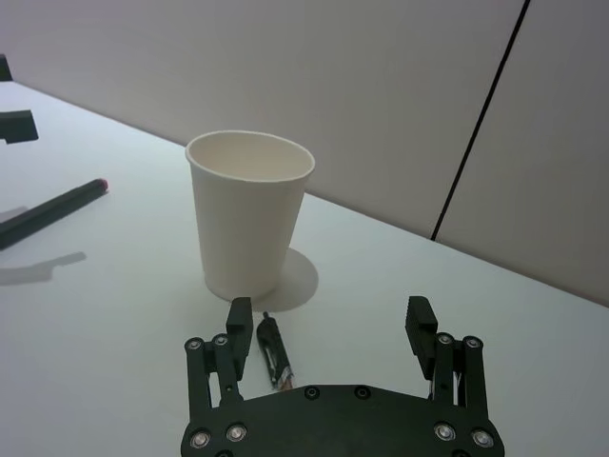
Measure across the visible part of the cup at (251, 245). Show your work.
Physical size: about 14.0 cm
Edges: (248, 131), (254, 309)
Apparent size = sqrt((254 - 248)^2 + (309 - 131)^2) = 178 px
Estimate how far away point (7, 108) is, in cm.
53.9
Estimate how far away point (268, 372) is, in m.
0.245
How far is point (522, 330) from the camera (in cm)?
31.9
